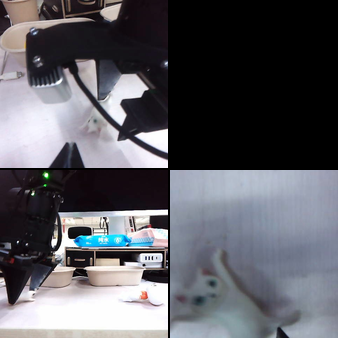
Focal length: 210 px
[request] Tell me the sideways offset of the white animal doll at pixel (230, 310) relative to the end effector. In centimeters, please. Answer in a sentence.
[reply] The arm's lateral step to align the jaws with the white animal doll at pixel (230, 310) is 0.7 centimeters right.
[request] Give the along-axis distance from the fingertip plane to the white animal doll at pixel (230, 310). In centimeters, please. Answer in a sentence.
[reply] The white animal doll at pixel (230, 310) lies ahead of the gripper tips, along the gripper axis, by 1.7 centimeters.
